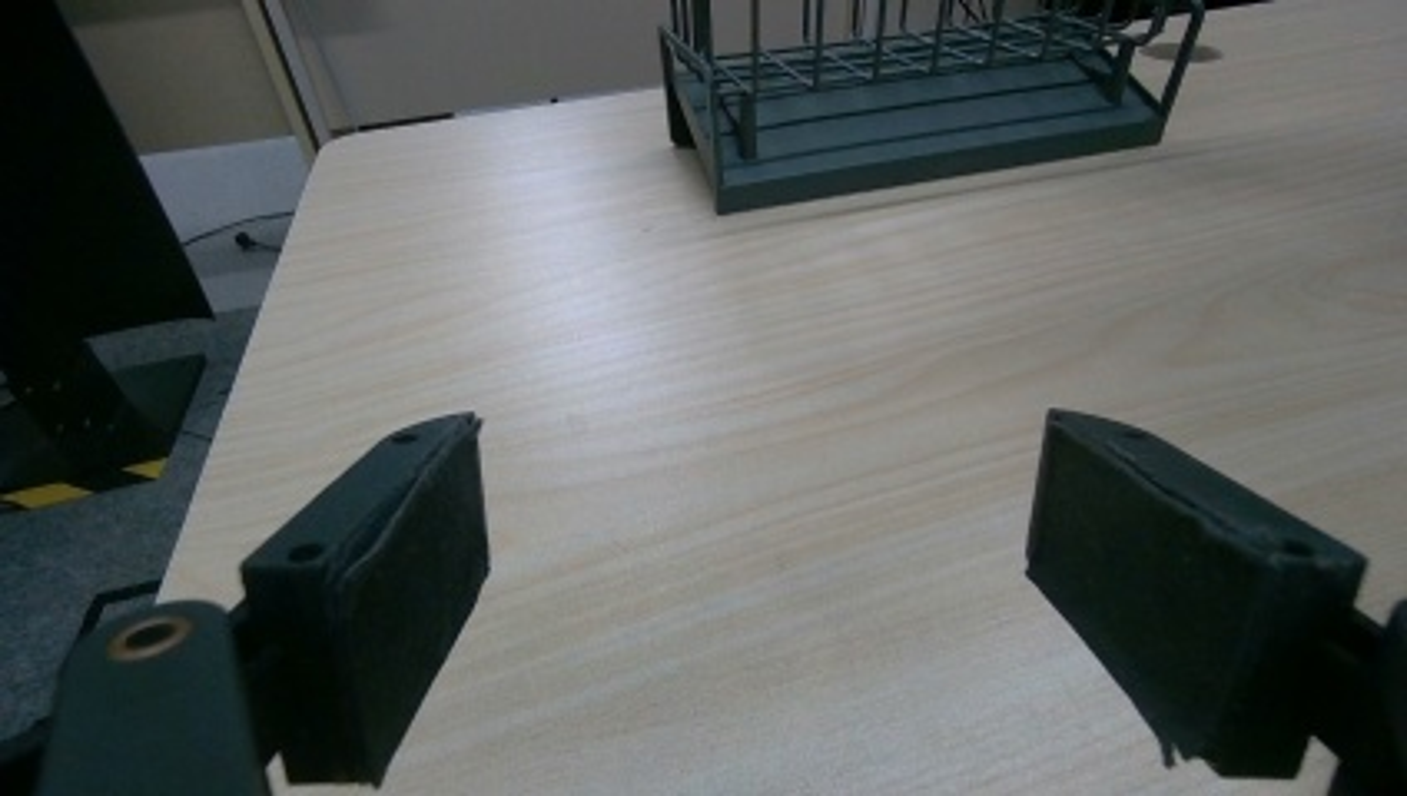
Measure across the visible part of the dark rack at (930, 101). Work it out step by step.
True span ≈ 23.9 cm
Opposite edges: (681, 107), (1173, 107)
Span in the image = 1173 − 681 = 492 px
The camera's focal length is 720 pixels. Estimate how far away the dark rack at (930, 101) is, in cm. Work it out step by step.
Distance from the camera = focal length × true span ÷ span in the image = 720 × 23.9 ÷ 492 = 35.0 cm
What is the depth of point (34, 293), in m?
1.10
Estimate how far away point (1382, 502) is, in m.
0.18
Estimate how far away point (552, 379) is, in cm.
23.5
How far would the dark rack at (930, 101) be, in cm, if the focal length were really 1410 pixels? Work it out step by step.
Distance from the camera = focal length × true span ÷ span in the image = 1410 × 23.9 ÷ 492 = 68.5 cm
